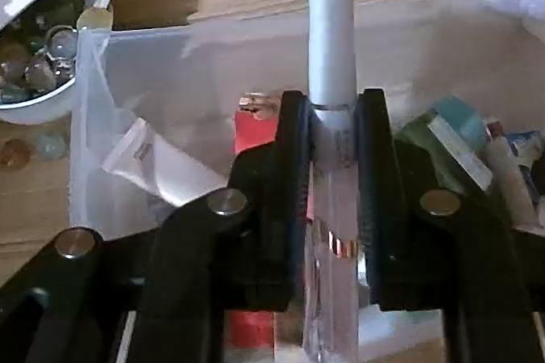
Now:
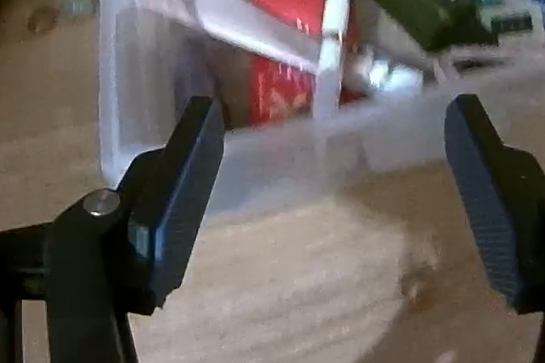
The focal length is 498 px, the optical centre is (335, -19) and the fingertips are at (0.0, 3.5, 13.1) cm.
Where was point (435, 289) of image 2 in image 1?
out of view
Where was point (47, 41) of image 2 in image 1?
[20, 177]
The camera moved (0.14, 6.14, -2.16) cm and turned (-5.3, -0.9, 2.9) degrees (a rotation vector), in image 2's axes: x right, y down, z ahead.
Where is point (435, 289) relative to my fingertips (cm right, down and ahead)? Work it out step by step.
In image 1: out of view, so can't triangulate
Estimated depth ≈ 17.3 cm
Right of the camera ≈ 4.1 cm
Down from the camera ≈ 12.6 cm
Offset = (right, down, depth) − fingertips = (4.1, 12.6, 17.3) − (0.0, 3.5, 13.1) = (4.1, 9.1, 4.2) cm
If I closed now, would that point be between the fingertips? no
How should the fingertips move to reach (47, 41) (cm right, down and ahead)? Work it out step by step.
In image 1: (20, 177)
Lens distortion: too large to triangulate
Estimated depth ≈ 25.2 cm
Right of the camera ≈ -16.7 cm
Down from the camera ≈ 3.5 cm
Offset = (right, down, depth) − fingertips = (-16.7, 3.5, 25.2) − (0.0, 3.5, 13.1) = (-16.7, 0.0, 12.1) cm
If I closed now, would that point be between the fingertips? no
